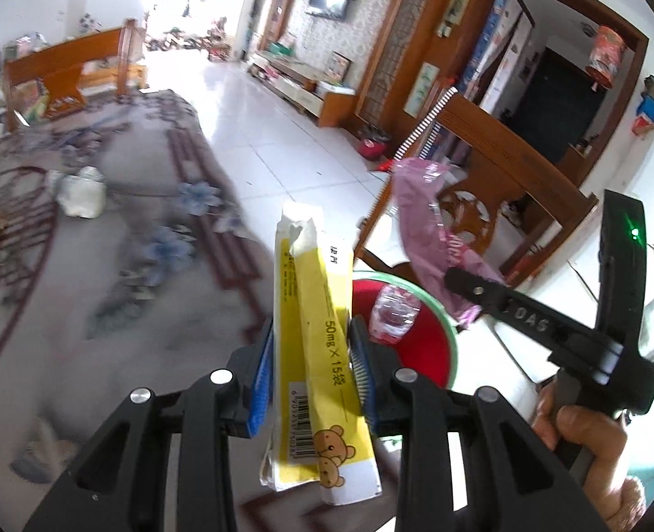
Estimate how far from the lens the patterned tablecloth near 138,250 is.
23.6 cm.
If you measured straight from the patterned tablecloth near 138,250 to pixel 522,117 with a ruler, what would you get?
393.1 cm.
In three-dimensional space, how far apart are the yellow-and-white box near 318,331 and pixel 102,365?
19.7 cm.
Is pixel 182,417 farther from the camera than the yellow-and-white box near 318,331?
No.
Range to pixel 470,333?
134.0 cm.
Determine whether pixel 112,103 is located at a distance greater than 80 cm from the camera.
No.
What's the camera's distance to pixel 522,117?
245.7 cm.
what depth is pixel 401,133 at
211.3 cm.
